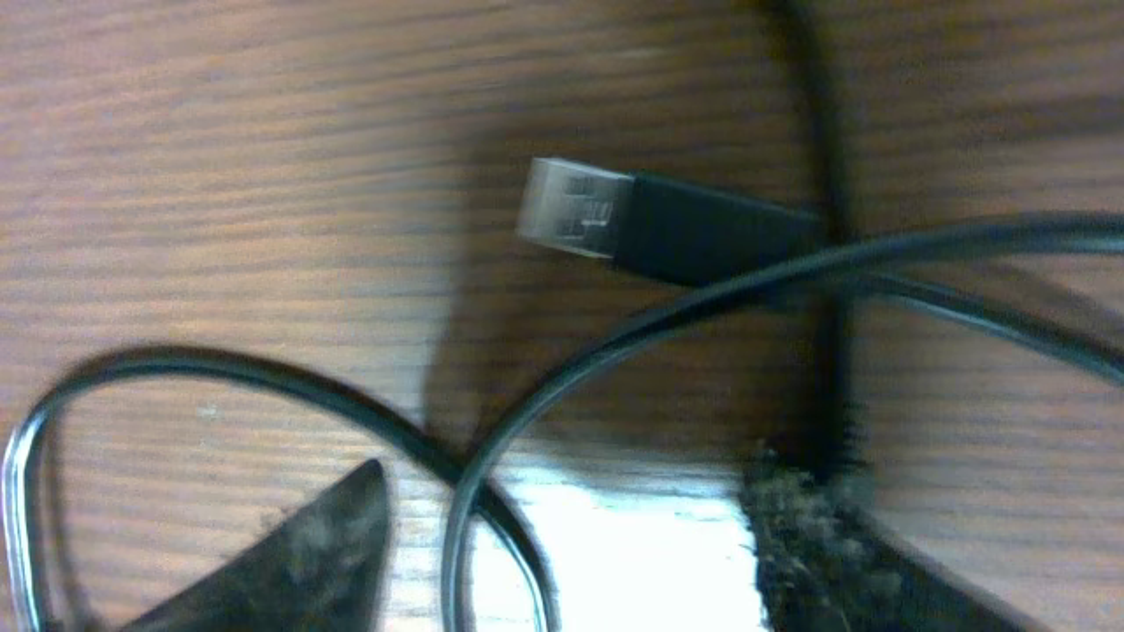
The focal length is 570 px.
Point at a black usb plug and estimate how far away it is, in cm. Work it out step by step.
Pixel: (685, 234)
Edge pixels: (526, 196), (787, 258)
Apparent size = √((787 − 526)² + (258 − 196)²) = 268 px
Actual size ≈ 4.3 cm
Distance = focal length × actual size ÷ apparent size = 570 × 4.3 ÷ 268 = 9.1 cm
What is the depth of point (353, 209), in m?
0.101
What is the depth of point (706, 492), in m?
0.100
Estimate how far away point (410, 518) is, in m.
0.113
